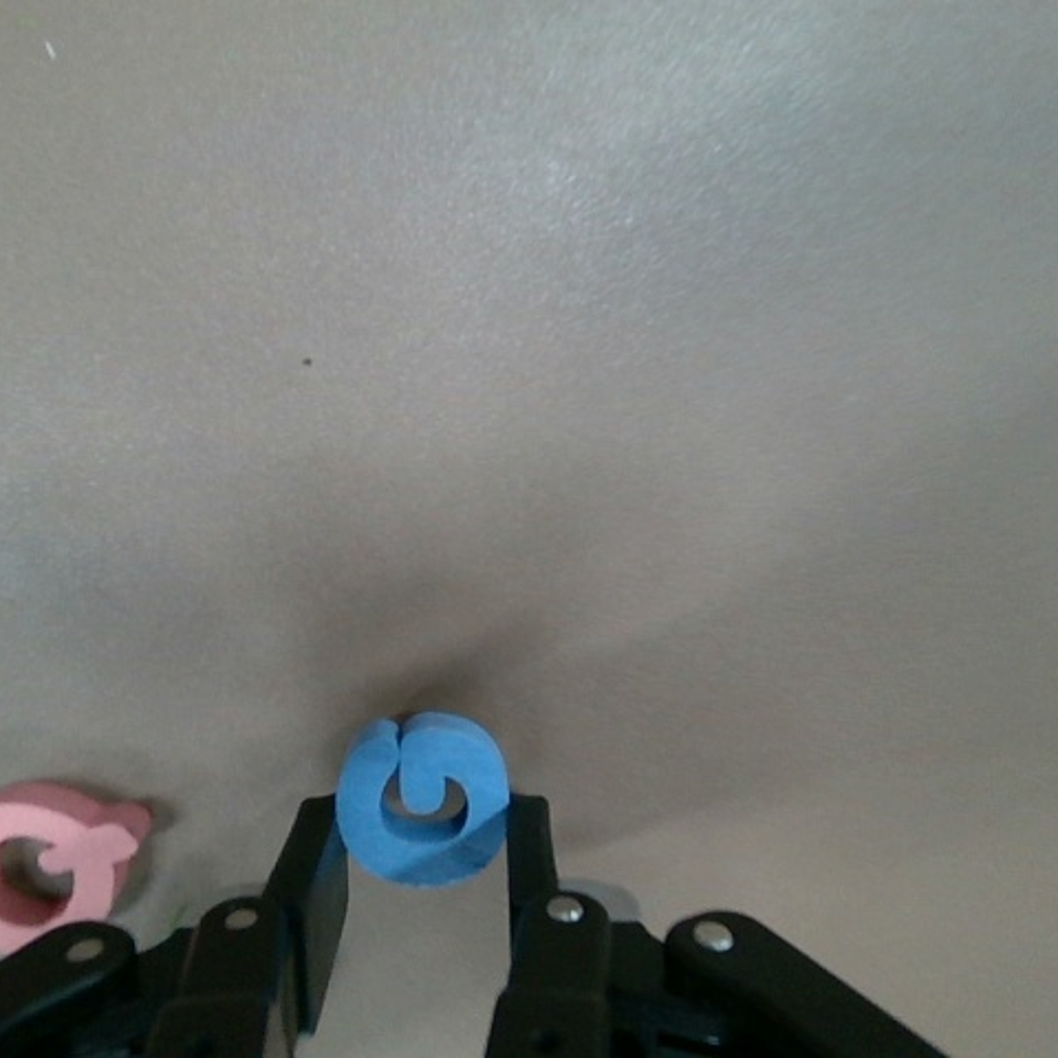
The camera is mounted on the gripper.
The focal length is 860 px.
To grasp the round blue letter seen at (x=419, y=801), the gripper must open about 30 millimetres.
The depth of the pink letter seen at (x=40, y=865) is 158 millimetres.
